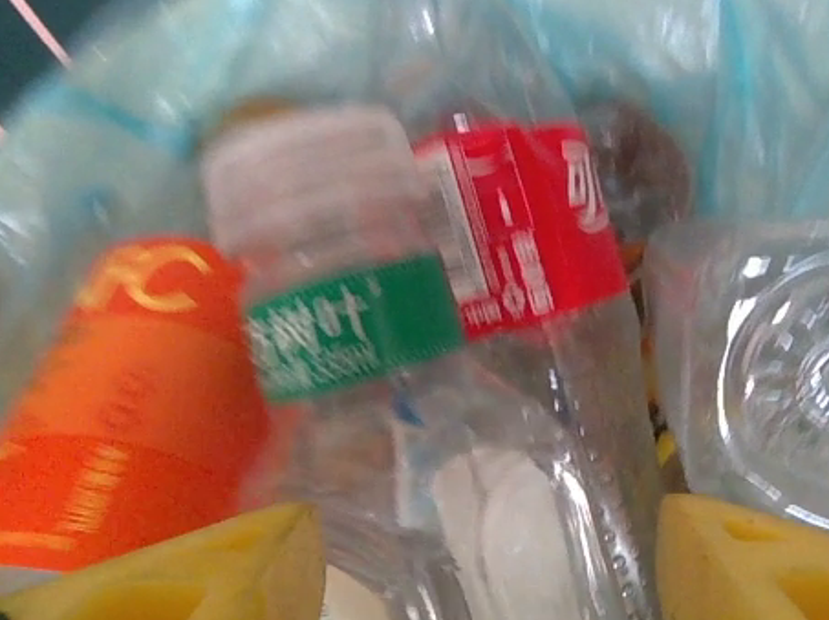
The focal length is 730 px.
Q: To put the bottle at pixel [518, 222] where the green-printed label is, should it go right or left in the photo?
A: Left.
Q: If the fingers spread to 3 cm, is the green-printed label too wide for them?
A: Nope.
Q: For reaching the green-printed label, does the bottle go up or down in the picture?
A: Down.
